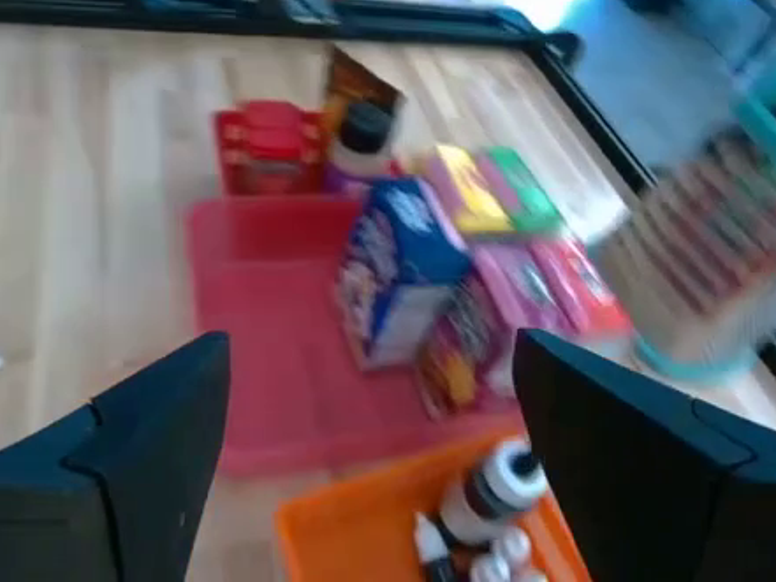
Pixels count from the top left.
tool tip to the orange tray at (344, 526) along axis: 6.6 in.
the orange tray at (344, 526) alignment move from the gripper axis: Left: 0.1 in and down: 8.3 in.
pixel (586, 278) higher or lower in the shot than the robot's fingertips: Higher.
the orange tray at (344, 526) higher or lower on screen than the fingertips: Lower.
